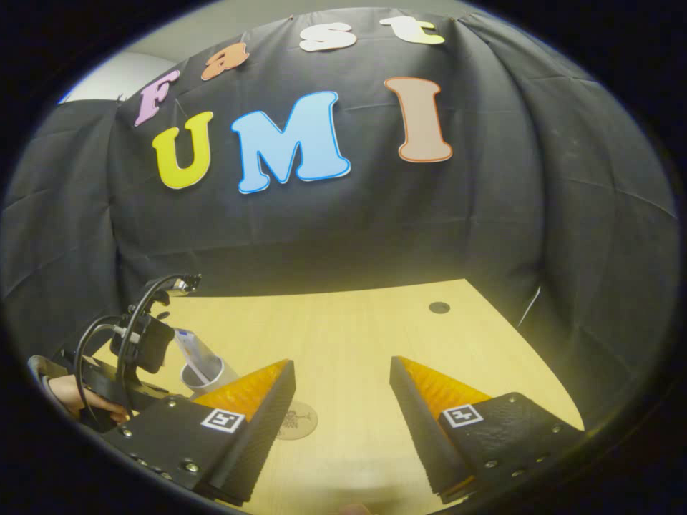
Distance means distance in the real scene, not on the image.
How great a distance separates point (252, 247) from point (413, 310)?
53.3 centimetres

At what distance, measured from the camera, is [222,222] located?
2.265 feet

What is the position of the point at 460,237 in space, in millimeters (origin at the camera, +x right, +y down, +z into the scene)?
(343, -70, 611)

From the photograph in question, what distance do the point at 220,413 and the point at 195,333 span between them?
0.587 m

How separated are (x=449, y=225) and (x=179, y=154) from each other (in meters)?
0.965

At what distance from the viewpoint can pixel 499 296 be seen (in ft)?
2.027

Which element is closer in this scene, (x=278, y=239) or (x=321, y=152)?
(x=321, y=152)

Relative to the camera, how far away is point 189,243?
0.719m

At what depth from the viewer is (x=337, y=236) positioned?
2.151 feet

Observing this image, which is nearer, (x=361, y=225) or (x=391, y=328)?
(x=391, y=328)

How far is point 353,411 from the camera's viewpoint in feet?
0.921

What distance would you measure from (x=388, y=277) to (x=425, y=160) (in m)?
0.400

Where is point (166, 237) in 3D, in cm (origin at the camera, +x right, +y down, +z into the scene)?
(-69.7, -9.8, 70.7)

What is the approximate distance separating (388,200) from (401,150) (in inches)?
6.33

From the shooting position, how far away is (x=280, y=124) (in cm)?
55.2

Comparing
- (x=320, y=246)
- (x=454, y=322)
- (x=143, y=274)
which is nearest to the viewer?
(x=454, y=322)

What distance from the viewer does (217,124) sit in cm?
56.7

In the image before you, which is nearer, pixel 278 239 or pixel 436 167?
pixel 436 167

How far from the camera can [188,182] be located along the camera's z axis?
25.47 inches

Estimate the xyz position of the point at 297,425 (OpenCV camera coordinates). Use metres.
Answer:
(-0.069, 0.286, 0.253)

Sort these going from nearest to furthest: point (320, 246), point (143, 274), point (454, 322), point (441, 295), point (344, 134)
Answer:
1. point (454, 322)
2. point (344, 134)
3. point (441, 295)
4. point (320, 246)
5. point (143, 274)

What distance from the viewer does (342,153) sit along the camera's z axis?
556mm

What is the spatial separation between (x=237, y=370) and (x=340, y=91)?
2.687 feet
